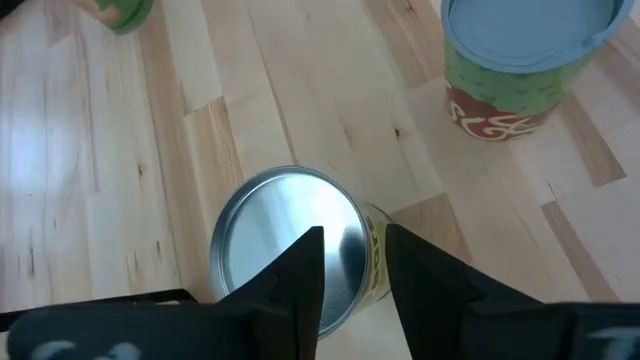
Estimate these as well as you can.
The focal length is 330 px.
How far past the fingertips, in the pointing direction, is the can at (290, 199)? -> 1.9 cm
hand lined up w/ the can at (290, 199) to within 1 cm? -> no
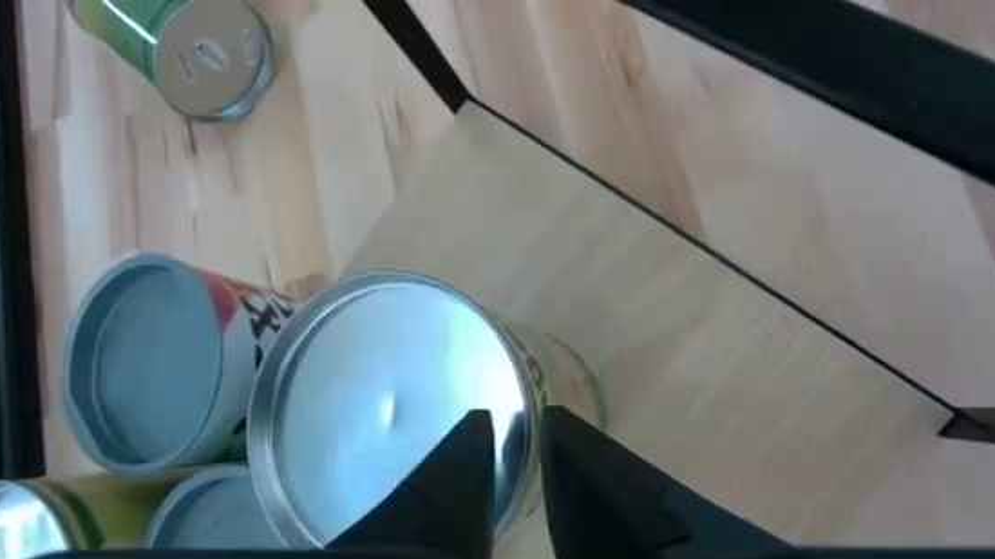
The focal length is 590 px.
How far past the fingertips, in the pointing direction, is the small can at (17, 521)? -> 4.0 cm
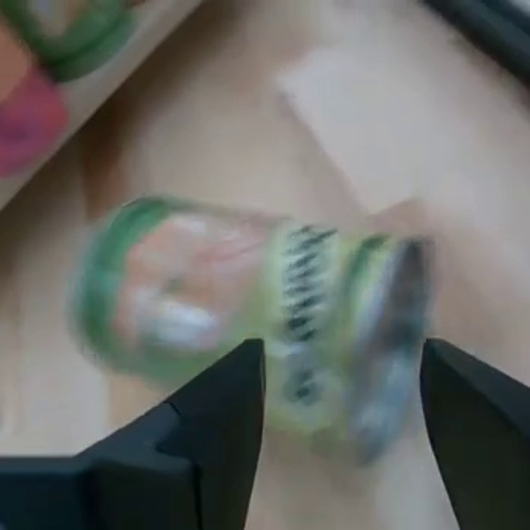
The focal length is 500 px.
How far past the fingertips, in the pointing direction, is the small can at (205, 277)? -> 3.5 cm
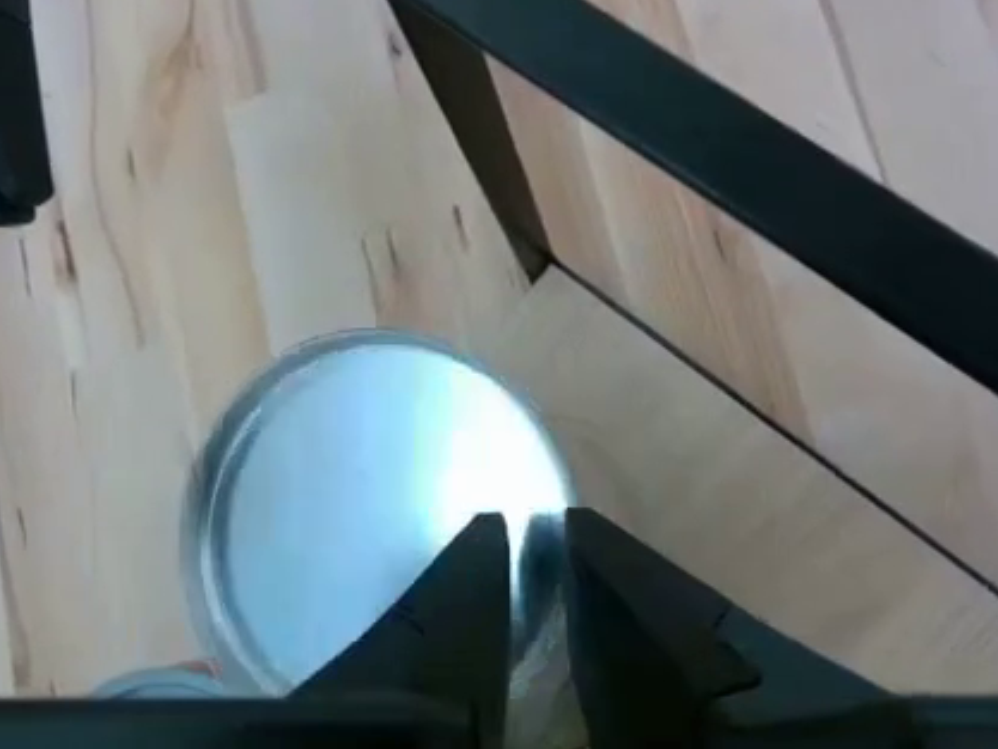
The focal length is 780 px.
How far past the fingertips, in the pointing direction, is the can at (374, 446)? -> 2.3 cm
